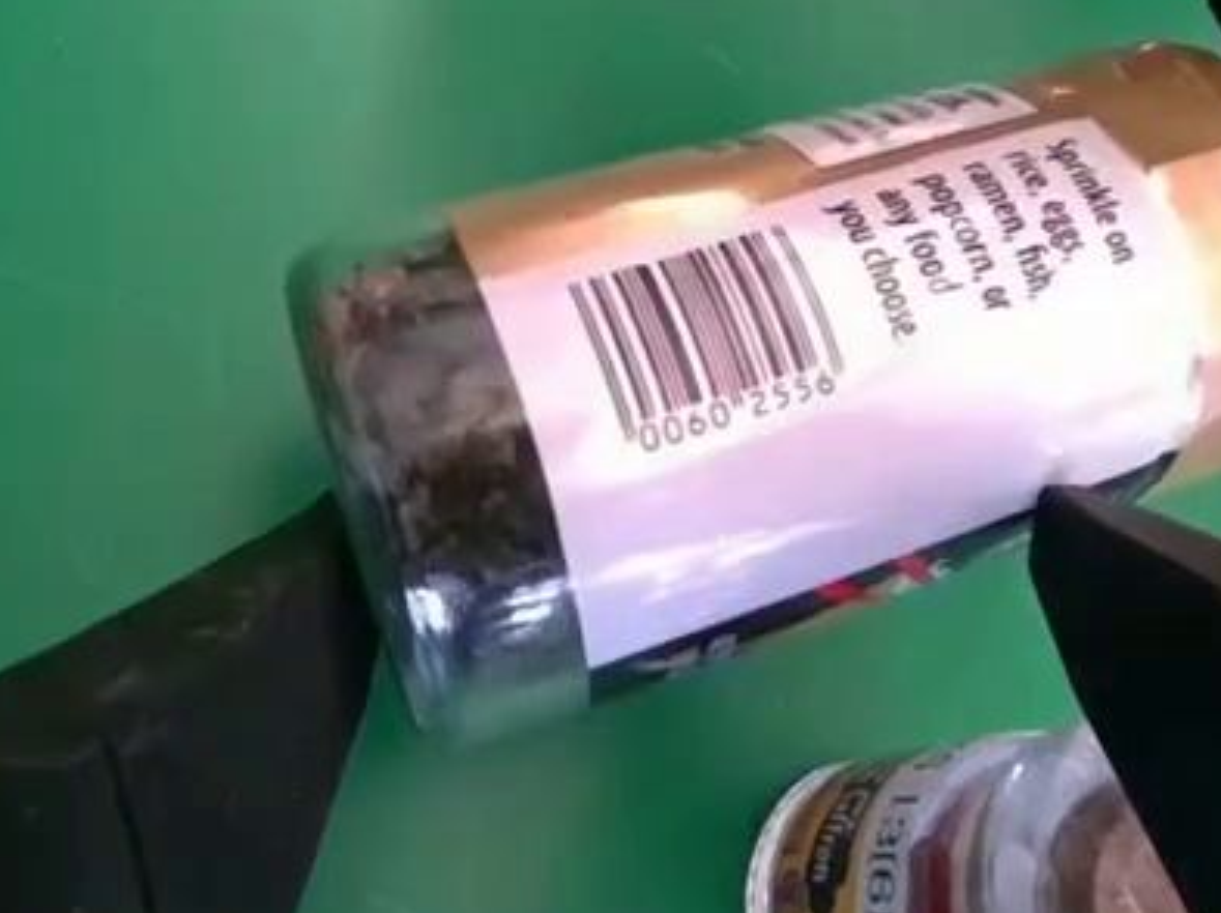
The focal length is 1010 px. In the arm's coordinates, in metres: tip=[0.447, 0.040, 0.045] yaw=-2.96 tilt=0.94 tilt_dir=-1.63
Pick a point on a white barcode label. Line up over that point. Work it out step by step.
White barcode label: pixel (815, 374)
Spot straight below the gripper: (708, 542)
Gap right in the picture: about 0.000 m
Gap up in the picture: about 0.008 m
Picture right, in the arm's axes = (cos(yaw), sin(yaw)) = (cos(-2.96), sin(-2.96)) = (-0.984, -0.181)
Picture up, in the arm's axes = (-sin(yaw), cos(yaw)) = (0.181, -0.984)
Move = gap right * picture right + gap up * picture up = 0.000 * (-0.984, -0.181) + 0.008 * (0.181, -0.984) = (0.001, -0.008) m
Goal = tip + move = (0.447, 0.040) + (0.001, -0.008) = (0.448, 0.032) m
Distance to move = sqrt(0.001^2 + (-0.008)^2) = 0.008 m
Already lined up (within 0.02 m)? 0.008 < 0.02, so yes
